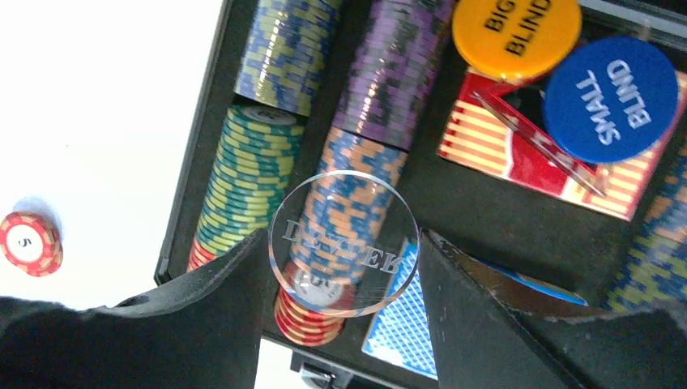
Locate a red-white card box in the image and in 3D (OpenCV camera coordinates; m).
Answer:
[486, 137], at (0.063, -0.026, 0.156)

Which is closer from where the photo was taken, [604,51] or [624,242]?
[604,51]

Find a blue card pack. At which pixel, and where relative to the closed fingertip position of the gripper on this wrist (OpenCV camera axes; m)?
(396, 327), offset (0.026, 0.049, 0.024)

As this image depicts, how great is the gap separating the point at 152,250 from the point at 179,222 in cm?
8.2

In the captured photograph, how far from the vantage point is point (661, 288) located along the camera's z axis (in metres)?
0.15

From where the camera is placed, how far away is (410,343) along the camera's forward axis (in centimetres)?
17.4

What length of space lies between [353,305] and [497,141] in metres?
0.10

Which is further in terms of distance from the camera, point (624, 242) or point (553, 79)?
point (624, 242)

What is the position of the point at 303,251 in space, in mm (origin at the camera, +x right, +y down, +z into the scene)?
(-17, 22, 137)

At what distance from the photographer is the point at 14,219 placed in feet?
0.80

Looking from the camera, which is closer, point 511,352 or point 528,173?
point 511,352

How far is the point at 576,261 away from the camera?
0.550ft

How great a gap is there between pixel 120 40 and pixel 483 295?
10.37 inches

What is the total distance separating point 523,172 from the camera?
15.6 centimetres

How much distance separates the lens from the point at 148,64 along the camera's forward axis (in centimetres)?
22.7

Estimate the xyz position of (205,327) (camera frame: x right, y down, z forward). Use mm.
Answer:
(-31, 29, 75)

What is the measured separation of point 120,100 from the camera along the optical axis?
0.23 m

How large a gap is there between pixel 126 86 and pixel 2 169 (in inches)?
4.63

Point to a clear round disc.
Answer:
[343, 253]

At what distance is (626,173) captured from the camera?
0.15m
